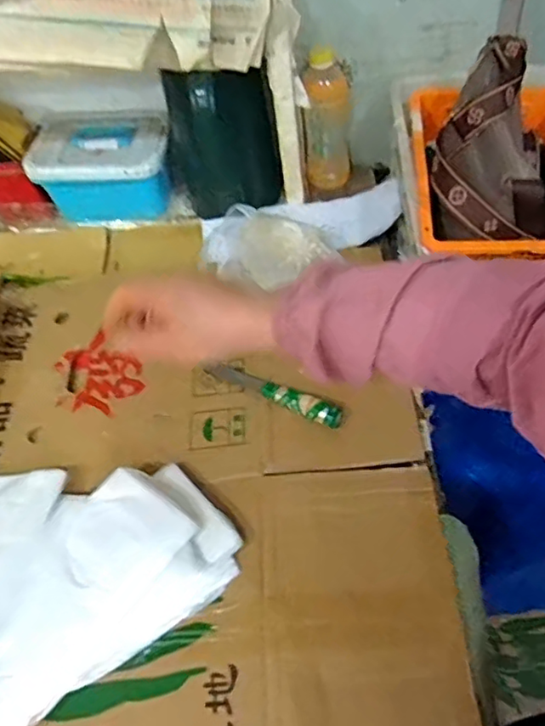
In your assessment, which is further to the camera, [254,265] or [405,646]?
[254,265]

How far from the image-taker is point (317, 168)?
2.908ft

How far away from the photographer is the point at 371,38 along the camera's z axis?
787 mm

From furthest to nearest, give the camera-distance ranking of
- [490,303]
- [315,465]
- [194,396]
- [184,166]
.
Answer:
1. [184,166]
2. [194,396]
3. [315,465]
4. [490,303]

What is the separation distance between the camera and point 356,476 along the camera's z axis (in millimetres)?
619

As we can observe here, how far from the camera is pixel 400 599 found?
55.4cm

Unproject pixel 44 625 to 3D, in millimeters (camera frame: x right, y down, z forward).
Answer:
(-200, 231, 543)

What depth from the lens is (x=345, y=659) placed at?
0.533 meters

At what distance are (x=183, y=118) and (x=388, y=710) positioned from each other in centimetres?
70.3

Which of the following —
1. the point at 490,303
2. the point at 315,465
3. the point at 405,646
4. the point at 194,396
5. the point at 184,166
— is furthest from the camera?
the point at 184,166

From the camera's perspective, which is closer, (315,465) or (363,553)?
(363,553)

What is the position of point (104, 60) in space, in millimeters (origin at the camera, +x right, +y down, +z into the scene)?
(-178, -321, 617)

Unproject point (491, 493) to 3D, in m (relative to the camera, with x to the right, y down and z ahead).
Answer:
(0.323, 0.192, 0.868)

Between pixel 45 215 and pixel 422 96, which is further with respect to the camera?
pixel 45 215

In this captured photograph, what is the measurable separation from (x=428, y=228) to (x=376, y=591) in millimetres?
382

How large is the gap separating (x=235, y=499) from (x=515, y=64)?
1.853ft

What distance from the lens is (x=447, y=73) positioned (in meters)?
0.803

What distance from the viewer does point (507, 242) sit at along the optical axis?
2.017 feet

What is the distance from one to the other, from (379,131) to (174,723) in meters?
0.787

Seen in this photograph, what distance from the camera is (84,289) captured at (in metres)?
0.841

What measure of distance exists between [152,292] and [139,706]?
356mm

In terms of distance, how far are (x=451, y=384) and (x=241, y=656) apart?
1.049ft

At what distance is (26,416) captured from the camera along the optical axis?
725 millimetres
